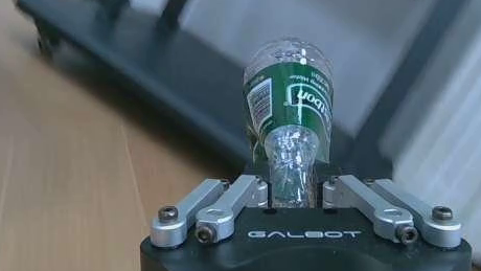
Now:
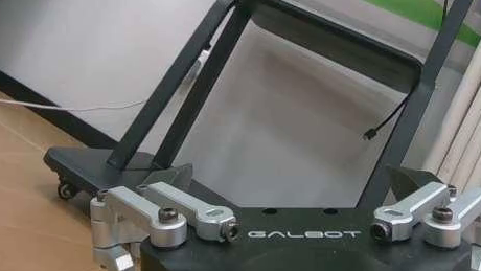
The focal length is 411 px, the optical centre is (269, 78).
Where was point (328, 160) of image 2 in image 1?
[362, 24]
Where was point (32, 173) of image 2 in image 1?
[13, 25]
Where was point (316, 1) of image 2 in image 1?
out of view
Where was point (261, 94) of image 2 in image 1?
out of view
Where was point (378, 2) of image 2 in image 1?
out of view
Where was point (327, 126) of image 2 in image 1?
out of view
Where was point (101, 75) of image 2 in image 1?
out of view
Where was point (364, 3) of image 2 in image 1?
out of view
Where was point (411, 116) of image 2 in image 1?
out of view
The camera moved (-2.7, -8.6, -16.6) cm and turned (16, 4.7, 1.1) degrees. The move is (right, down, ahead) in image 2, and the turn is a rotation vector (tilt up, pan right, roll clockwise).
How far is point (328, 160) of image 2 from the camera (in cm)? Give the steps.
Same point in image 1: (362, 24)
Lens distortion: small
Corrected for the turn = (362, 24) rotated by (-16, -4.7, -1.1) degrees = (327, 138)
Shift in y = 138 − 160 = -22 px
Pixels from centre = 138 − 78 = 60 px
Depth = (focal length × move down − pixels from centre × move ahead) / shift = (411 × (-8.6) − 60 × (-16.6)) / (-22) = (-3534.6 − (-996)) / (-22) = -2538.6 / (-22) = 115.4 cm
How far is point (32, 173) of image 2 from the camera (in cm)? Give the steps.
Same point in image 1: (13, 25)
Lens distortion: small
Corrected for the turn = (13, 25) rotated by (-16, -4.7, -1.1) degrees = (-38, 146)
Shift in x = -38 − 32 = -70 px
Pixels from centre = -38 − 269 = -307 px
Depth = (focal length × move right − pixels from centre × move ahead) / shift = (411 × (-2.7) − (-307) × (-16.6)) / (-70) = (-1109.7 − 5096.2) / (-70) = -6205.9 / (-70) = 88.7 cm
